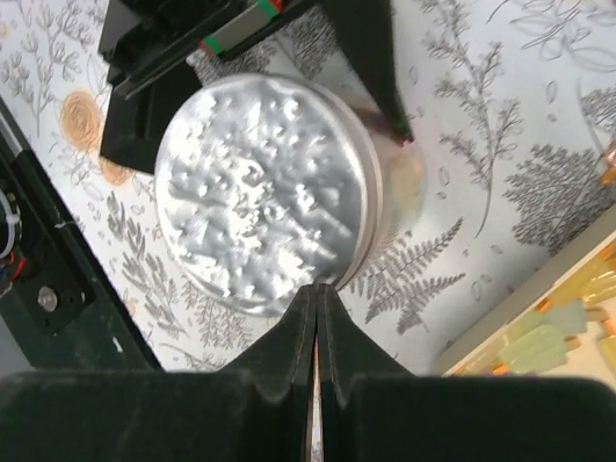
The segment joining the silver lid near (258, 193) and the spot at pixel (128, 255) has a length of two hundred six millimetres.
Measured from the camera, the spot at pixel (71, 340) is three hundred sixty-nine millimetres away.
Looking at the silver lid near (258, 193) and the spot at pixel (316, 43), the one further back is the spot at pixel (316, 43).
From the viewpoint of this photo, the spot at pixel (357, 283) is two hundred fifty-three millimetres away.
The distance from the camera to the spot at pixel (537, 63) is one hundred ninety-eight millimetres.
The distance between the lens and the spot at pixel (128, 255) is three hundred twenty-three millimetres.
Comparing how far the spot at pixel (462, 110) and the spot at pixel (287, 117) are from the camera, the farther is the spot at pixel (462, 110).
